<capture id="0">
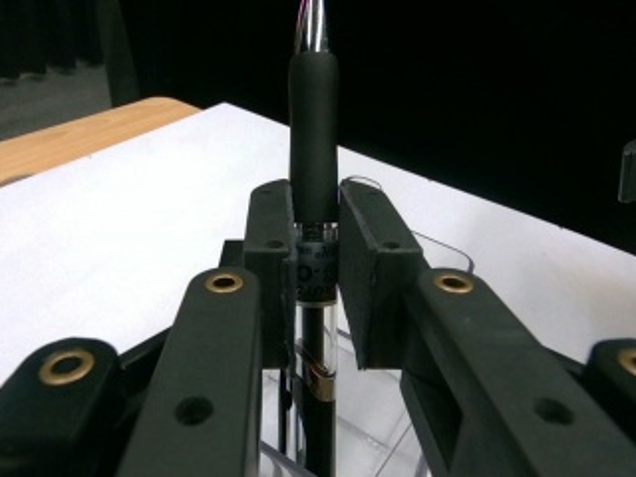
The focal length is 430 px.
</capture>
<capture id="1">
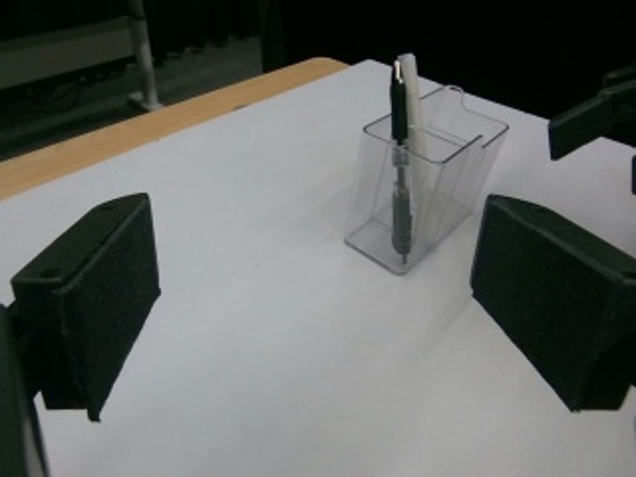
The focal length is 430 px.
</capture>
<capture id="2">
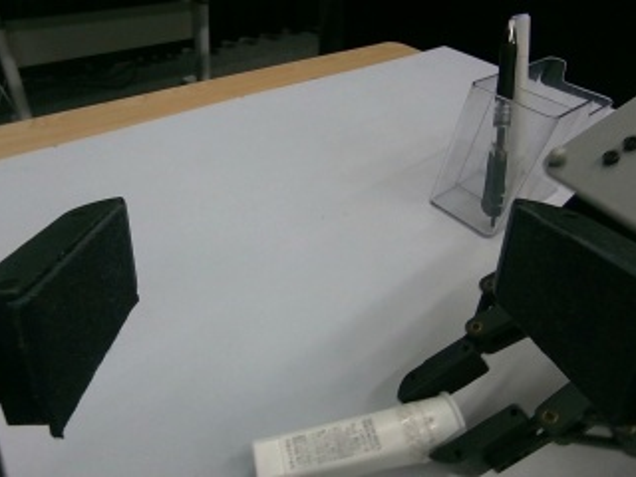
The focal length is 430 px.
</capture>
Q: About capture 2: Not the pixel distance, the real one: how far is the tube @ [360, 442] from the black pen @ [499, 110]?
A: 22.8 centimetres
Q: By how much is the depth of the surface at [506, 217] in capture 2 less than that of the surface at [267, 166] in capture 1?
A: 11.0 centimetres
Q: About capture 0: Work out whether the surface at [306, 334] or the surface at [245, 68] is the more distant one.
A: the surface at [245, 68]
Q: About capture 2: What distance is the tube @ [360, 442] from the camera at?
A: 18.6 centimetres
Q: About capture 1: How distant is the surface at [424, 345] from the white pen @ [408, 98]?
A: 17.4 centimetres
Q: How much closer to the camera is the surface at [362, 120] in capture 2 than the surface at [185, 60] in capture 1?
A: 191.6 centimetres
